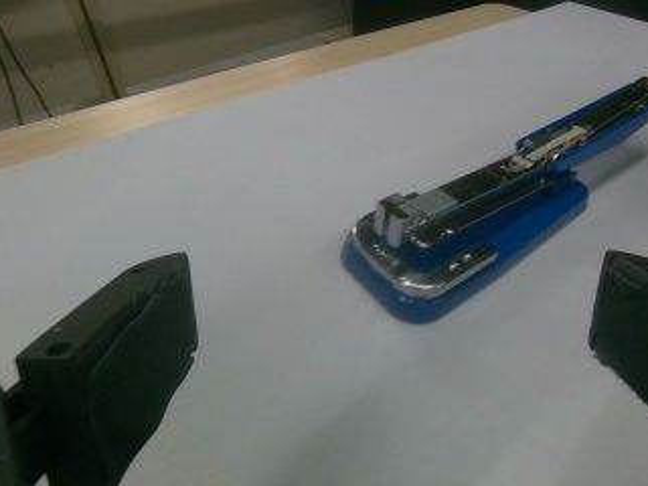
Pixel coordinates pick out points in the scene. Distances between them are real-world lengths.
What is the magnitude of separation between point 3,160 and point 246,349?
256 mm

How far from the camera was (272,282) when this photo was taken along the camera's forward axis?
19.8cm

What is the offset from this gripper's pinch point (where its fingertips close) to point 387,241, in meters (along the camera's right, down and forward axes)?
(0.012, -0.008, 0.074)

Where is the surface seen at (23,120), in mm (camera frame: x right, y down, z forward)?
(-775, -317, 1170)

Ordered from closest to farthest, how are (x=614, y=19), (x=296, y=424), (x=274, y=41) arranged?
(x=296, y=424) < (x=614, y=19) < (x=274, y=41)

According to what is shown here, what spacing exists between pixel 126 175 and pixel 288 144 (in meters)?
0.097

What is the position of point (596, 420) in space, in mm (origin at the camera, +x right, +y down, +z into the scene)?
(95, 62, 148)

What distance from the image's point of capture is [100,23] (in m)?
1.206

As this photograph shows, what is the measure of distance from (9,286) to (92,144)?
0.117 m

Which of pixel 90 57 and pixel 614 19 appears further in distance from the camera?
pixel 90 57

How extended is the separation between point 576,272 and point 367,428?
0.123 metres

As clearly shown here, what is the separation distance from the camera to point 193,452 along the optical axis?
0.146 m

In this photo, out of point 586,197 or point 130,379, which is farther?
point 586,197

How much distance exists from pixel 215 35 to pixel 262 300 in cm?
143.9

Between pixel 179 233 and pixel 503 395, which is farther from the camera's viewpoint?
pixel 179 233

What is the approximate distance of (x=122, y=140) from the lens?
28.8 centimetres

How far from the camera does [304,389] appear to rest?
0.526 feet

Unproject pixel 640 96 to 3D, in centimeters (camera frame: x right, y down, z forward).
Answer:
(18.1, -8.4, 24.0)

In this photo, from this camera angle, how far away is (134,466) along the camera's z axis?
14.4 centimetres

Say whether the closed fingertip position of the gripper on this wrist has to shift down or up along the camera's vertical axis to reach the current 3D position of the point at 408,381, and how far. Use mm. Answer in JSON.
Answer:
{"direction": "down", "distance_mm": 44}

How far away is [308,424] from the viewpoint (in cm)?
15.1

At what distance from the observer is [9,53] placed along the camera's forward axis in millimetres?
1088

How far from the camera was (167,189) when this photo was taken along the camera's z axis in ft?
0.820

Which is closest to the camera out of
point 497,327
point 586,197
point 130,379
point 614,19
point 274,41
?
point 130,379

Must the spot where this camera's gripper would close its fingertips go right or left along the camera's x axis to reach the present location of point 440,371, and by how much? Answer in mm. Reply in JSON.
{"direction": "right", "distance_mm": 28}

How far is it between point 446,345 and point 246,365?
3.08 inches

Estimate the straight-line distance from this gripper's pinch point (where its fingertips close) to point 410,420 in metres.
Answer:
0.067
